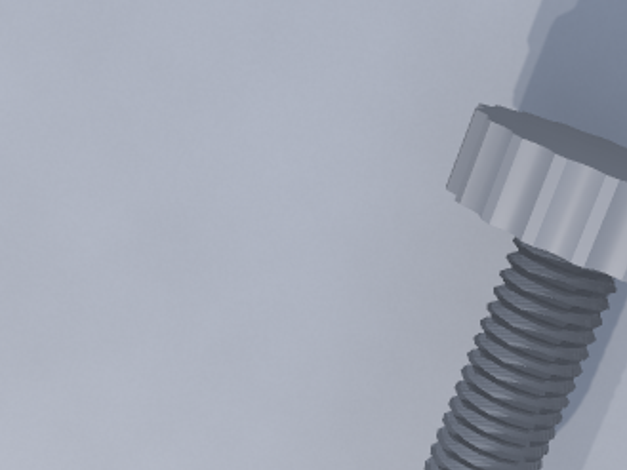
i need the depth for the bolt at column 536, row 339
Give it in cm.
I'd say 19.3cm.

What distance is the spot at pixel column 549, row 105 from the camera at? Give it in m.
Maybe 0.215m.

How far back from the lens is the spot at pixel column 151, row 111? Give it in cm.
The depth is 22.3cm.

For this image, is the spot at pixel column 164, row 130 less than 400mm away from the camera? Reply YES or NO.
YES.

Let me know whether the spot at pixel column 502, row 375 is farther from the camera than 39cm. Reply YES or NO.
NO.

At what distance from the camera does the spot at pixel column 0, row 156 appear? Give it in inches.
About 9.0in.

